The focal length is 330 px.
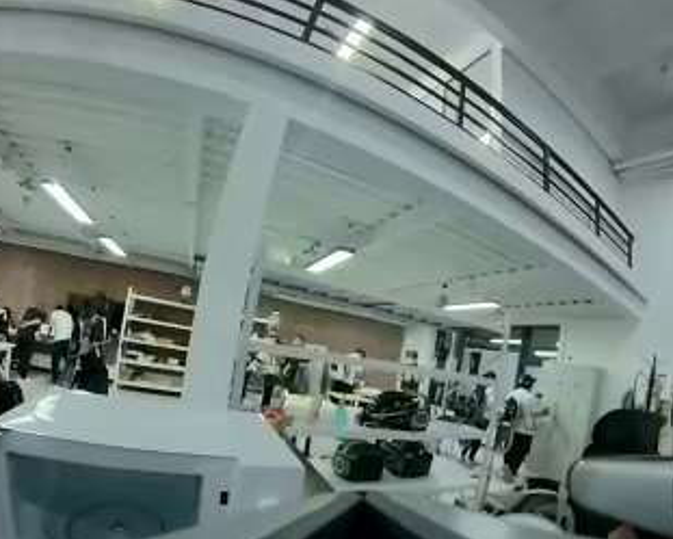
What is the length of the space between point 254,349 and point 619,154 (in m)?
5.715

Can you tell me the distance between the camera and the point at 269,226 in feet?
13.046

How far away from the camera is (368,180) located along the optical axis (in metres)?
2.610

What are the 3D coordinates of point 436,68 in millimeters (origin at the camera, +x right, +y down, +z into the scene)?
(803, -1748, 2627)

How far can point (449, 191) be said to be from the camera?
6.772 ft

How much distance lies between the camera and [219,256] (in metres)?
1.451

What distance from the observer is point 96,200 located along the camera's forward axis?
380.8 cm

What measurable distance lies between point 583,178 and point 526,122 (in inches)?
50.84

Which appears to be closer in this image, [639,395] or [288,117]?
[288,117]

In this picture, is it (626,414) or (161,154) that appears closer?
(626,414)

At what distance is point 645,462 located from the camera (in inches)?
3.64

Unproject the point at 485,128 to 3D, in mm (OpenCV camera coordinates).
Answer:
(1237, -1246, 2639)

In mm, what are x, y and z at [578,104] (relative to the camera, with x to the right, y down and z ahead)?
(3000, -2268, 3534)

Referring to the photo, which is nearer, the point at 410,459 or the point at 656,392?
the point at 410,459

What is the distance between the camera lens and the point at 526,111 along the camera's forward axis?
3242 millimetres

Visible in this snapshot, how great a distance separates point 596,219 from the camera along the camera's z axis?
11.345 ft

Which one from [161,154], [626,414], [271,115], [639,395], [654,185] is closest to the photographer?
[626,414]

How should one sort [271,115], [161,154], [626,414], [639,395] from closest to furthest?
[626,414]
[271,115]
[161,154]
[639,395]

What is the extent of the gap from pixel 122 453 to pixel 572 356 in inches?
227.74

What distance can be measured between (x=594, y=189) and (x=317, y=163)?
12.581 feet

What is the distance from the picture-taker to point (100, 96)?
6.402 ft

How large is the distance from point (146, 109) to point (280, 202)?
4.899 feet

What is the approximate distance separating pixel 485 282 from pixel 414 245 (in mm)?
1469
